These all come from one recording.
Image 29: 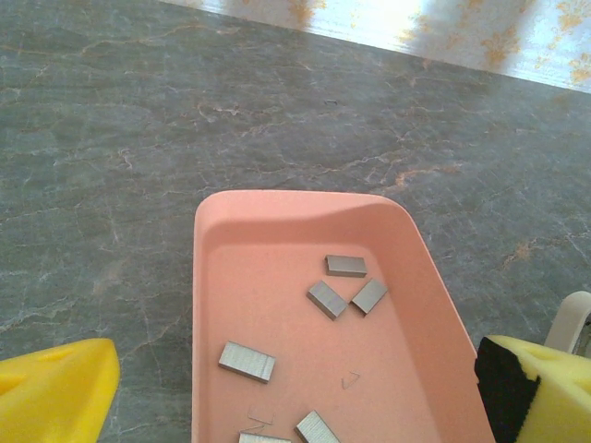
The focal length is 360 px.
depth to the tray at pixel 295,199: 22 cm
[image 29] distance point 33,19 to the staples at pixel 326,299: 41 cm
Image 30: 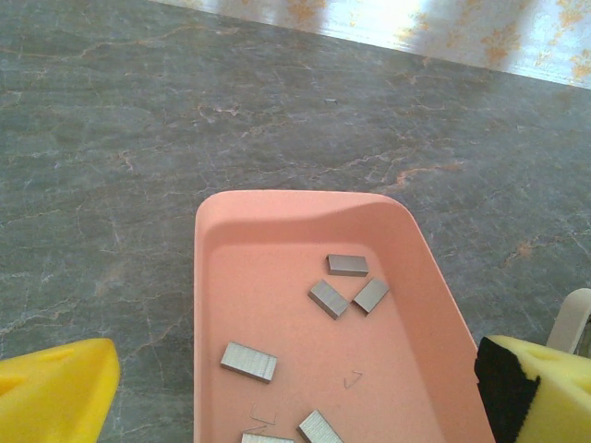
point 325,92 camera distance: 39 cm
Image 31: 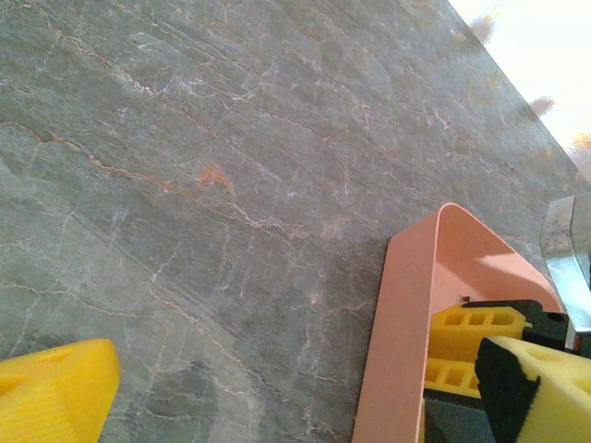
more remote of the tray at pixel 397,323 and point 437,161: point 437,161
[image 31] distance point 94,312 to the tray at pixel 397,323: 14 cm
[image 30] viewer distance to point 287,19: 48 cm
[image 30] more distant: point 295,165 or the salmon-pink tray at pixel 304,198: point 295,165
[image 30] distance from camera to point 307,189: 29 cm
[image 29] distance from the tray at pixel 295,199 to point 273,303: 6 cm
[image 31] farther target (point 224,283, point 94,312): point 224,283
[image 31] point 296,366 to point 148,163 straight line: 12 cm
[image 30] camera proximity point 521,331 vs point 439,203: point 521,331
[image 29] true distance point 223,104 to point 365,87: 18 cm
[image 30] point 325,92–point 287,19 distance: 16 cm
